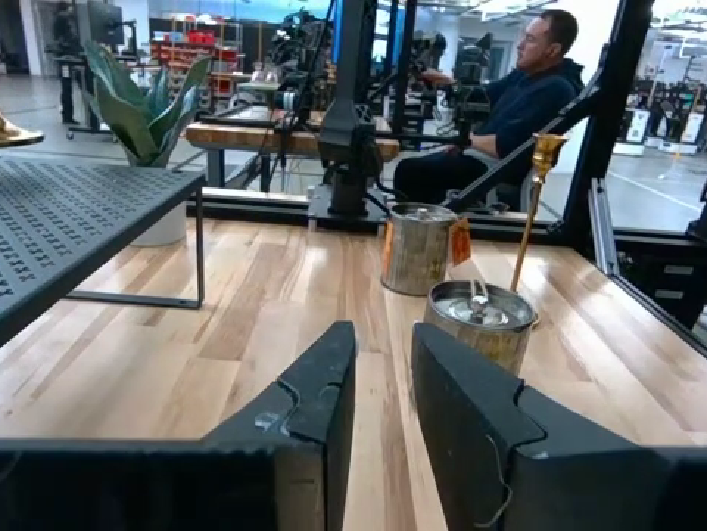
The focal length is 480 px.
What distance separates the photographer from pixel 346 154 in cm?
70.0

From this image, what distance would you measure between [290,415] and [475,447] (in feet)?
0.090

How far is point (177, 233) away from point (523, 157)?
58.8 cm

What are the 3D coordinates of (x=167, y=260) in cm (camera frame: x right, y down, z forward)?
(-24.0, -0.7, 60.6)

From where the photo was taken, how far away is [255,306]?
52.0cm

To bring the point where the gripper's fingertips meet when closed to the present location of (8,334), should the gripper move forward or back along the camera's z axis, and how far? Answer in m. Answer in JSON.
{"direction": "forward", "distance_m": 0.096}

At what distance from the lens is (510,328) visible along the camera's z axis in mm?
329

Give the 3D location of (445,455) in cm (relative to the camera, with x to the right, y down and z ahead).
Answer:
(1.6, 3.3, 8.2)

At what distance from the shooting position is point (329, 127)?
27.22 inches

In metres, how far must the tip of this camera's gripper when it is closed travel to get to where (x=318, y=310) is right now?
0.418

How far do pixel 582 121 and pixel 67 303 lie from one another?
0.777 m

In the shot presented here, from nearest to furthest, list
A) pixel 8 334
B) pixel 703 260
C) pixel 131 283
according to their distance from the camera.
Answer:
pixel 8 334, pixel 131 283, pixel 703 260

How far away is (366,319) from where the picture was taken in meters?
0.512

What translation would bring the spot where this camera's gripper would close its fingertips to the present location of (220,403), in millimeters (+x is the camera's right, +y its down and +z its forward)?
(-112, 88, 261)

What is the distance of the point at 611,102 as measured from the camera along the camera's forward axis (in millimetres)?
724

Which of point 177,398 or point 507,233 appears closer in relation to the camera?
point 177,398

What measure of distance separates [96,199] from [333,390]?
0.360 metres

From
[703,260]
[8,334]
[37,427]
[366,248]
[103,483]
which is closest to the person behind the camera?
[103,483]

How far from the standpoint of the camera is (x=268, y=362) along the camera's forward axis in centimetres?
42.7

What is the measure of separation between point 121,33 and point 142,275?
3.500 metres

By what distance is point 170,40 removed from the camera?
3233 mm

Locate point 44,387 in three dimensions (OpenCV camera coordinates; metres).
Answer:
(-0.246, 0.097, 0.369)

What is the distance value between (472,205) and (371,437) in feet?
1.947

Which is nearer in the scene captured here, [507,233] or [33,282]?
[33,282]

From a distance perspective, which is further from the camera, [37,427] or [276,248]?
[276,248]

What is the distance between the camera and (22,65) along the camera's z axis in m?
4.208

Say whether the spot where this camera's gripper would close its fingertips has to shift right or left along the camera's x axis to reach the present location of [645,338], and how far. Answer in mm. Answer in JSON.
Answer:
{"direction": "right", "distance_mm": 317}
